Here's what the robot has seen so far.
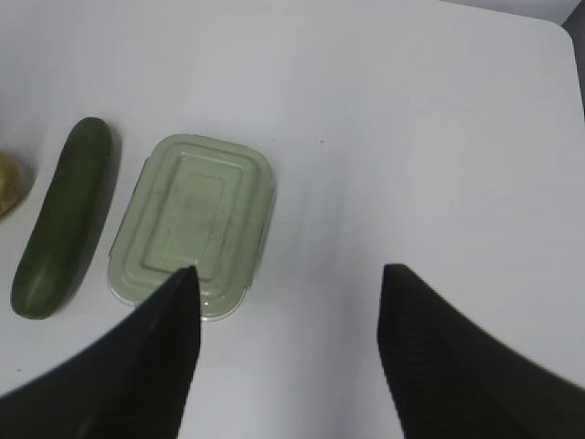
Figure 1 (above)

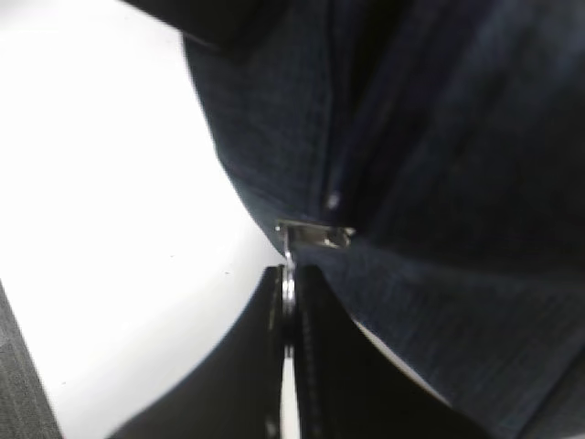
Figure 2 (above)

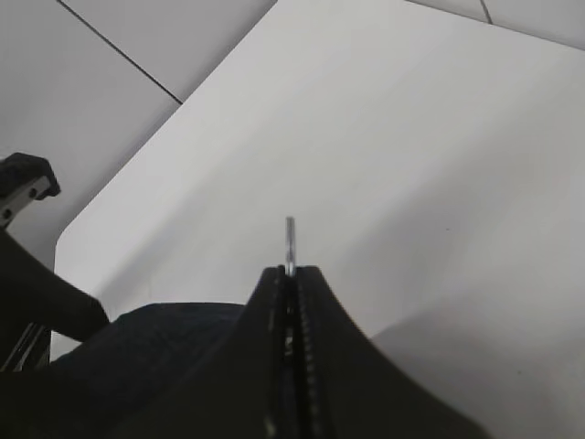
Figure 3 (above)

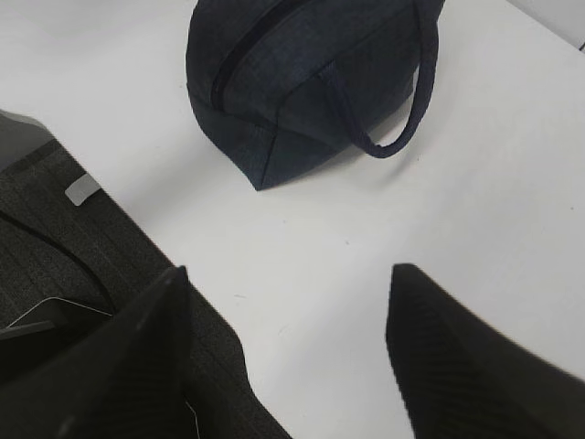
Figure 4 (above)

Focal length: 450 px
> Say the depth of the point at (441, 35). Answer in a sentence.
The camera sees the point at (441, 35) at a depth of 23.4 inches.
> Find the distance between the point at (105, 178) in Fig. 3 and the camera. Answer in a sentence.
The estimated depth of the point at (105, 178) in Fig. 3 from the camera is 29.6 inches.
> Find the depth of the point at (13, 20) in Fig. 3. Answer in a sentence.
The camera is separated from the point at (13, 20) in Fig. 3 by 23.2 inches.
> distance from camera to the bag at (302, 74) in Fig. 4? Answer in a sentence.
From where the picture was taken, the bag at (302, 74) in Fig. 4 is about 13.0 inches away.
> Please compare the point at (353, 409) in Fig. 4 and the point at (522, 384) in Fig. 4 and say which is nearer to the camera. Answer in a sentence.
Of the point at (353, 409) in Fig. 4 and the point at (522, 384) in Fig. 4, the one in front from the camera's view is the point at (522, 384) in Fig. 4.
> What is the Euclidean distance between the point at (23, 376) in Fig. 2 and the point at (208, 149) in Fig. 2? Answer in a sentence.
The distance separating the point at (23, 376) in Fig. 2 and the point at (208, 149) in Fig. 2 is roughly 5.2 inches.
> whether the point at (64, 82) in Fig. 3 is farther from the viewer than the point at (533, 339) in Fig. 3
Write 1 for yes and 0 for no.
1
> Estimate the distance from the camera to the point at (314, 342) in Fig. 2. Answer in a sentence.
The camera is separated from the point at (314, 342) in Fig. 2 by 3.2 inches.
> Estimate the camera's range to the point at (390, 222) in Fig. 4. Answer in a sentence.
The camera is separated from the point at (390, 222) in Fig. 4 by 18.9 inches.
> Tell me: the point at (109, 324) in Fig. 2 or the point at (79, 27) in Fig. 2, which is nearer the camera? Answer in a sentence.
Between the point at (109, 324) in Fig. 2 and the point at (79, 27) in Fig. 2, the one closer to the camera is the point at (109, 324) in Fig. 2.
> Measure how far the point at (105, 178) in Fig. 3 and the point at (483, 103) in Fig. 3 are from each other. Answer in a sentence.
The point at (105, 178) in Fig. 3 and the point at (483, 103) in Fig. 3 sit about 24.1 inches from each other.
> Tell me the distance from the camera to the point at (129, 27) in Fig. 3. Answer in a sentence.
The camera sees the point at (129, 27) in Fig. 3 at a depth of 25.3 inches.
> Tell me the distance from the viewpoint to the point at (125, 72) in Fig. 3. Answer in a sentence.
The point at (125, 72) in Fig. 3 is at a depth of 26.6 inches.
